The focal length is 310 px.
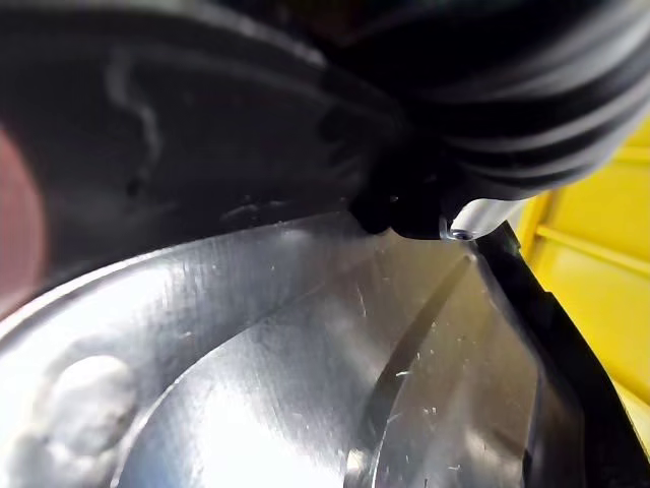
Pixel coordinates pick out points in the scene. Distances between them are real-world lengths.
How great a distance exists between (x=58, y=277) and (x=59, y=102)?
0.03 metres

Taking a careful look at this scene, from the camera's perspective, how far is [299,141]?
0.235ft

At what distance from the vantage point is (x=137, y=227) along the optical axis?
0.06 metres

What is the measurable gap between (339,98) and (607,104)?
0.04 metres

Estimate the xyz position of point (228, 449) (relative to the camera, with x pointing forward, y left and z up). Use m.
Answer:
(0.064, 0.022, -0.040)

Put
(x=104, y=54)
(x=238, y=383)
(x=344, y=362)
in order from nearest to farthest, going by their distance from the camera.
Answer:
1. (x=104, y=54)
2. (x=238, y=383)
3. (x=344, y=362)

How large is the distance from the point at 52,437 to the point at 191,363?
24 mm

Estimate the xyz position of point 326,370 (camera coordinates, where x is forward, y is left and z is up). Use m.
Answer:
(0.087, 0.002, -0.033)

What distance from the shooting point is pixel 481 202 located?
0.236 ft

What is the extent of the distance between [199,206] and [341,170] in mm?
37

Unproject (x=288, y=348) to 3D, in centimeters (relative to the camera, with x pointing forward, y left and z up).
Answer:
(8.2, 1.2, -2.5)

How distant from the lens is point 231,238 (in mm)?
75

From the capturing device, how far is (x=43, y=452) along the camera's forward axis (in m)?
0.05

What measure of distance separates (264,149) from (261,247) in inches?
0.96

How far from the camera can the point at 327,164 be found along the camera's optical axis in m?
0.08

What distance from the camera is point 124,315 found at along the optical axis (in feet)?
0.20

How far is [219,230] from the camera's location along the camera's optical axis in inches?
2.90

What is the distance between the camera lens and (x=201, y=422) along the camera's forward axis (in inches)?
2.52

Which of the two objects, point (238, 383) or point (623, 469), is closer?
point (238, 383)

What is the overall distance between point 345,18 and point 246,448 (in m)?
0.09

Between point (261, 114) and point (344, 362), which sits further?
point (344, 362)

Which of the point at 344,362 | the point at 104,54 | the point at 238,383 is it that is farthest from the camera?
the point at 344,362

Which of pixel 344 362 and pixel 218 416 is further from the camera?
pixel 344 362
